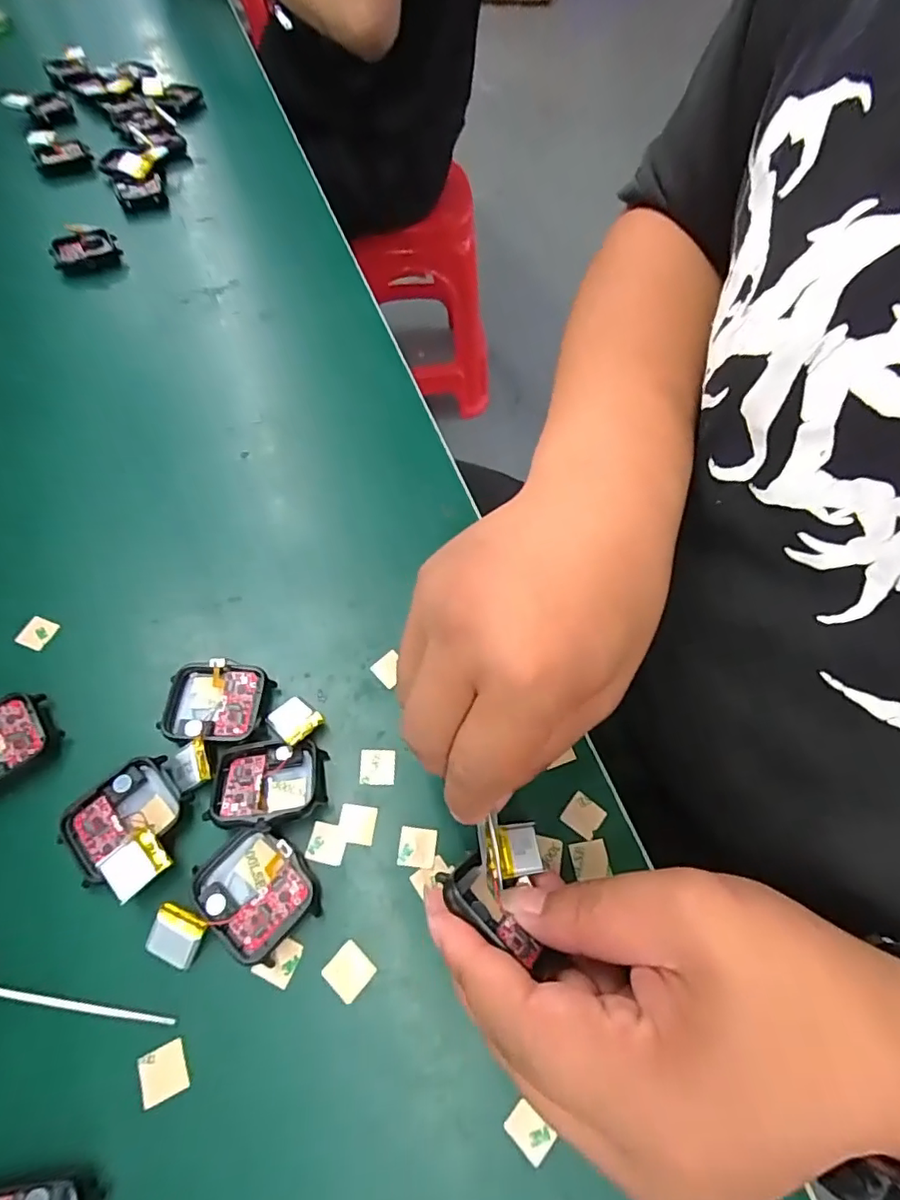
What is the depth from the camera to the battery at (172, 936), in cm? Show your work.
Edge pixels: (187, 910), (164, 963)
True size parallel to the image plane ≈ 2.2 cm
Size in the image = √((187 - 164)² + (963 - 910)²) = 58 px
Focal length ≈ 560 px
Distance from the camera = focal length × true size / size in the image = 560 × 2.2 / 58 = 21.2 cm
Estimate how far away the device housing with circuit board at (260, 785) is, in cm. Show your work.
Edge pixels: (213, 784), (326, 785)
True size parallel to the image plane ≈ 4.8 cm
Size in the image = √((326 - 213)² + (785 - 784)²) = 113 px
Distance from the camera = focal length × true size / size in the image = 560 × 4.8 / 113 = 23.8 cm
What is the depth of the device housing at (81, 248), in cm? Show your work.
Edge pixels: (50, 255), (119, 247)
True size parallel to the image plane ≈ 5.4 cm
Size in the image = √((119 - 50)² + (255 - 247)²) = 69 px
Distance from the camera = focal length × true size / size in the image = 560 × 5.4 / 69 = 43.8 cm
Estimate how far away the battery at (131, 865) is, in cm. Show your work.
Edge pixels: (107, 885), (159, 842)
True size parallel to the image plane ≈ 2.6 cm
Size in the image = √((159 - 107)² + (885 - 842)²) = 67 px
Distance from the camera = focal length × true size / size in the image = 560 × 2.6 / 67 = 21.7 cm
